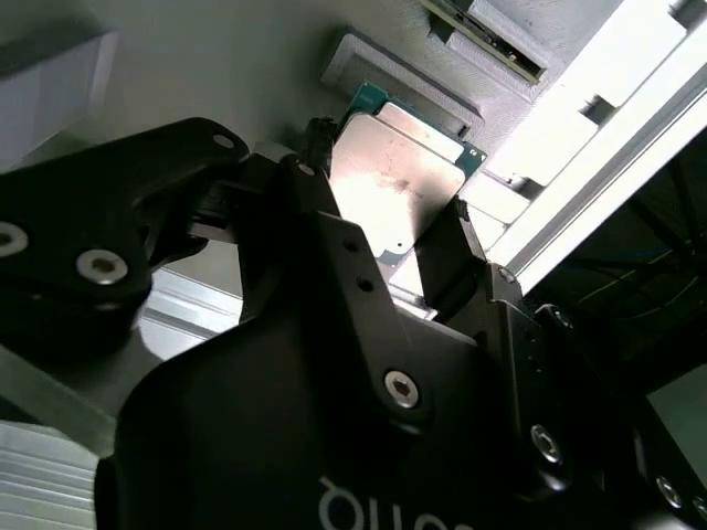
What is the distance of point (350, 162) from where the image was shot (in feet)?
0.45

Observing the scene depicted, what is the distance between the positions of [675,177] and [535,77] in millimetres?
912

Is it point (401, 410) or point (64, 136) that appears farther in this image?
point (64, 136)

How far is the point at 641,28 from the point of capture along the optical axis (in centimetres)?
15.2

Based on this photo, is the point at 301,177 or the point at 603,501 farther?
the point at 301,177

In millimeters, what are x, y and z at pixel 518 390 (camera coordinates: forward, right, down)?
(83, 32, 24)

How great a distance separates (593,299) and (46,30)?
4.699 feet

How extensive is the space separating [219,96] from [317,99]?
1.40 inches

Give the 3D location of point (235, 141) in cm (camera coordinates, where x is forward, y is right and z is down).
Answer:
(11.1, -2.9, -3.1)

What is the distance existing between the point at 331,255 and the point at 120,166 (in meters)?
0.04

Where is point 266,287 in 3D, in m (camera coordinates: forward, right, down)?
(0.098, -0.019, 0.005)

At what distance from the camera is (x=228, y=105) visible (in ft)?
0.53

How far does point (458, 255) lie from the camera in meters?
0.14

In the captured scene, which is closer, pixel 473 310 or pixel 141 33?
pixel 473 310

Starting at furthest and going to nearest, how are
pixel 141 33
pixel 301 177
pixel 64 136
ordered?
1. pixel 64 136
2. pixel 141 33
3. pixel 301 177

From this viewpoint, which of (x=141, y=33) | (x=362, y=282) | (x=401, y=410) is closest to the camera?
(x=401, y=410)

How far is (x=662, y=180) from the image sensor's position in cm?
103.9

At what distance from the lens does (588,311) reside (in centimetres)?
132.8

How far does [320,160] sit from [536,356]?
76 mm

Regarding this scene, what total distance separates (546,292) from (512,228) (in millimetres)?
1180

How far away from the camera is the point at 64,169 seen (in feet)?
0.25

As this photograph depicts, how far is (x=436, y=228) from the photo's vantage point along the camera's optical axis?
15.3 centimetres

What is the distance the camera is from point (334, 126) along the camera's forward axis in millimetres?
139
